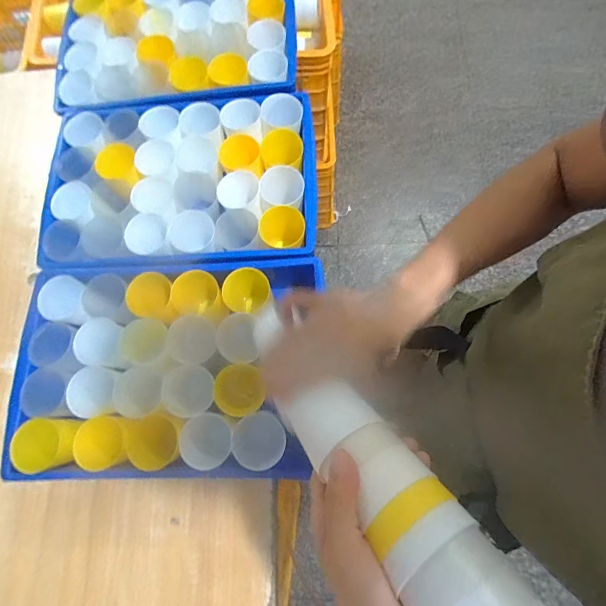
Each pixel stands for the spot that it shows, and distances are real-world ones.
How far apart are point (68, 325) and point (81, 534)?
0.303 meters

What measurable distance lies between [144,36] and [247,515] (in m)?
0.768

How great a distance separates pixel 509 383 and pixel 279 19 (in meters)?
0.653

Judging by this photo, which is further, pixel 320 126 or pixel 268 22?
pixel 320 126

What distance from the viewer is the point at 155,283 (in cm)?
49.8

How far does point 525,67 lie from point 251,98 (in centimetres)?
157.8

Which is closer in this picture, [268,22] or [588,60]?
[268,22]

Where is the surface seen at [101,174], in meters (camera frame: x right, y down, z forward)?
(-0.302, -0.192, 0.543)

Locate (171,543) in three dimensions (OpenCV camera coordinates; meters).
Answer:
(-0.183, 0.334, 0.502)

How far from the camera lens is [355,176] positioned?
147.8 cm

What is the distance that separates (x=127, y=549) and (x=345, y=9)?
2033mm

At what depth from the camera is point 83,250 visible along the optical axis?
0.513 meters

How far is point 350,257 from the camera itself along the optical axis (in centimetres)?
140.7

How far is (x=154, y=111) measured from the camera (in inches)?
22.18

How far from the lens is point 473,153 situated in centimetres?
144.6

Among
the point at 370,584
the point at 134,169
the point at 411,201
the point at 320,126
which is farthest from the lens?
the point at 411,201

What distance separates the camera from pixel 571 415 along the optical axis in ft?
0.710

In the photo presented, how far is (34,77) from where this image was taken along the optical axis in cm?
71.3

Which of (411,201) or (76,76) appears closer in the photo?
(76,76)

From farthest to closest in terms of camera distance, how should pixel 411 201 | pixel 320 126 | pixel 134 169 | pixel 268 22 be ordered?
pixel 411 201 > pixel 320 126 > pixel 268 22 > pixel 134 169

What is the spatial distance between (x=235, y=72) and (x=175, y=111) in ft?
0.385

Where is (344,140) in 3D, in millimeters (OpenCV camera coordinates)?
(174, -687, 1534)

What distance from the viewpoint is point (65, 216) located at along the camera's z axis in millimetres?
527
